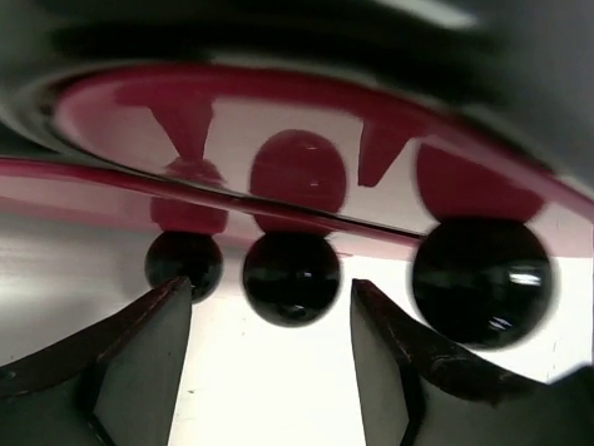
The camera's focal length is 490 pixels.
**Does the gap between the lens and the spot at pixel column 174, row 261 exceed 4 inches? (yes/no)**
yes

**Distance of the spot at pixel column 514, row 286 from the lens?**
Depth: 3.9 inches.

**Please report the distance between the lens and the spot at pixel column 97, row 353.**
It's 3.4 inches away.

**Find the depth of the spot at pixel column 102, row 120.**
I'd estimate 2.7 inches.

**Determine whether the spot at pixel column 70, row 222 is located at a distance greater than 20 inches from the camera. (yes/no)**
no

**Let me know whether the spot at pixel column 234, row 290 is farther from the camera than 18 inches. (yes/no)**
no

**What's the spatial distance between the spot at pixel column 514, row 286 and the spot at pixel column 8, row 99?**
I get 3.7 inches.

